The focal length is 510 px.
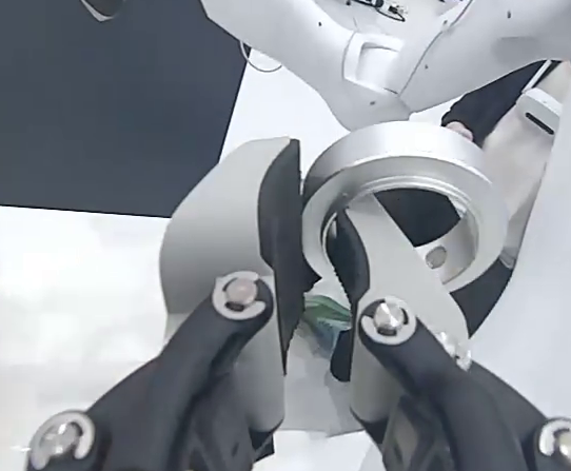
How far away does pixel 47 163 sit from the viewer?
1289 mm

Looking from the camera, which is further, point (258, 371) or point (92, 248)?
point (92, 248)

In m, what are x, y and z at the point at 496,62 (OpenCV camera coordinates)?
(0.210, -0.171, 0.476)

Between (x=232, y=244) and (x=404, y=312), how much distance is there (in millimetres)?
36

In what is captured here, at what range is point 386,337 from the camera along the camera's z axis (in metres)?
0.09

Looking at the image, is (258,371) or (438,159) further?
(438,159)

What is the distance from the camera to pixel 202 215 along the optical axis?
0.10 meters

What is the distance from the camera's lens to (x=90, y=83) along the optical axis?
45.74 inches

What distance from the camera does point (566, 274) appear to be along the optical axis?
1.017 feet

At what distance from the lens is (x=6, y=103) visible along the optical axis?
115.5cm

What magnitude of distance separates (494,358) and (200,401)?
0.35 metres

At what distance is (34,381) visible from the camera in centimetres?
41.0

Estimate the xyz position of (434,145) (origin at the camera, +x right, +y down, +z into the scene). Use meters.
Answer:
(0.036, -0.022, 0.119)

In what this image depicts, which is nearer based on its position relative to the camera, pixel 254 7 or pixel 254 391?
pixel 254 391

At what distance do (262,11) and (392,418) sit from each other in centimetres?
49.8

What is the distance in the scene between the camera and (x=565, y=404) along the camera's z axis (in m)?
0.32

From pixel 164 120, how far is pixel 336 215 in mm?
1223
